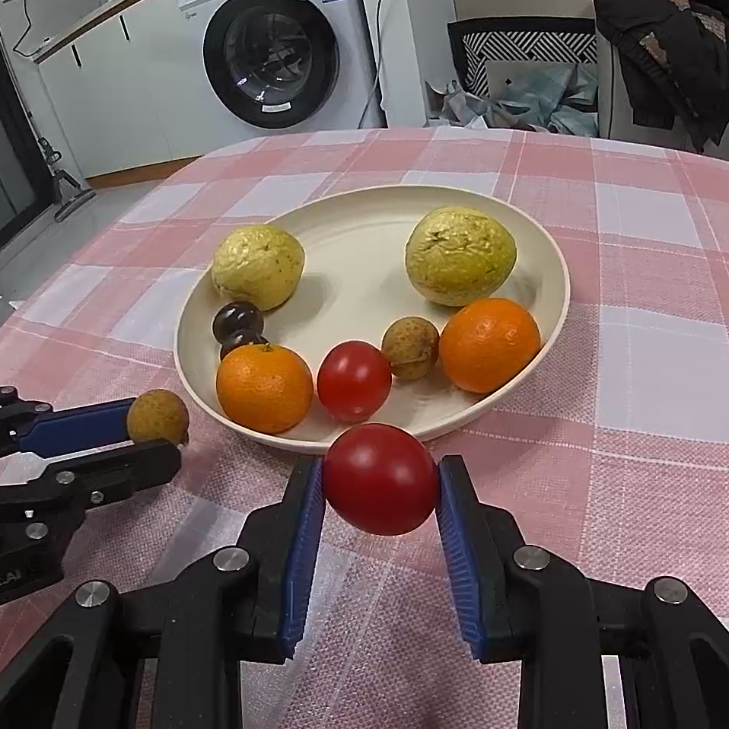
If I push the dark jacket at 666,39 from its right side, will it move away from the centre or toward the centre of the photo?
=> Toward the centre.
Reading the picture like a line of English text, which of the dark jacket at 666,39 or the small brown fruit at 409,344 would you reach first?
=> The small brown fruit.
